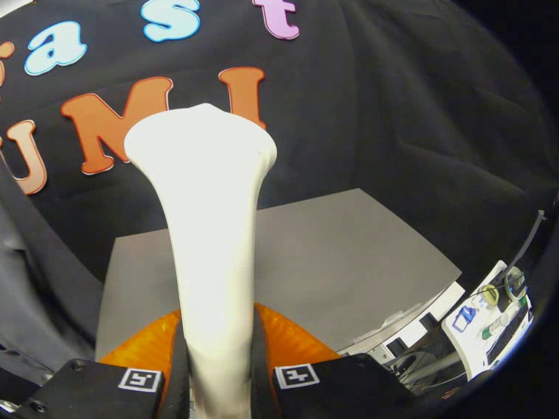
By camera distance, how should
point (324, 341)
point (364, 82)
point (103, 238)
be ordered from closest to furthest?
1. point (324, 341)
2. point (103, 238)
3. point (364, 82)

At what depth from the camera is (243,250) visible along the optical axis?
0.109m

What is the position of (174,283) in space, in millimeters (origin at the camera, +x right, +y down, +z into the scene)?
(-144, 123, 302)

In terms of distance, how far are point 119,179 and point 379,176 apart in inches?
45.13

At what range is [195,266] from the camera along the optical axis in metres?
0.100

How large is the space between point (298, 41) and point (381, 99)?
45.7cm

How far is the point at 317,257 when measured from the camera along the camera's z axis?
1.194ft

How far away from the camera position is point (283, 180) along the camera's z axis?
1144 mm

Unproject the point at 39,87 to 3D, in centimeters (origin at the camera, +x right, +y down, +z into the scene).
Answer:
(-74.6, -49.5, 37.6)

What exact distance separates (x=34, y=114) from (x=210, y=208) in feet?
2.987

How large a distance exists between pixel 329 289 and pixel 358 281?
0.047 meters

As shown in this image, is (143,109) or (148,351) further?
(143,109)

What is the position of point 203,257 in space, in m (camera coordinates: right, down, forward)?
(-0.033, 0.024, 0.100)

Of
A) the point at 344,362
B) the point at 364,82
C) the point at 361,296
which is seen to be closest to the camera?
the point at 344,362

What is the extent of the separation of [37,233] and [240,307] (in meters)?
0.234

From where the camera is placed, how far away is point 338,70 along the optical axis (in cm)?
91.6

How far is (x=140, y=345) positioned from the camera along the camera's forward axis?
0.258 ft

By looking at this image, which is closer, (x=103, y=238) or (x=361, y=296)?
(x=361, y=296)

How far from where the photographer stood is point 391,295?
11.43 inches

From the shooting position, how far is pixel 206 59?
2.193 feet

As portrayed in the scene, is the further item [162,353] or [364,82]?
[364,82]

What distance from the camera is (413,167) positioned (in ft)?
3.075

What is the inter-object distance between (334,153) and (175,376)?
1212mm
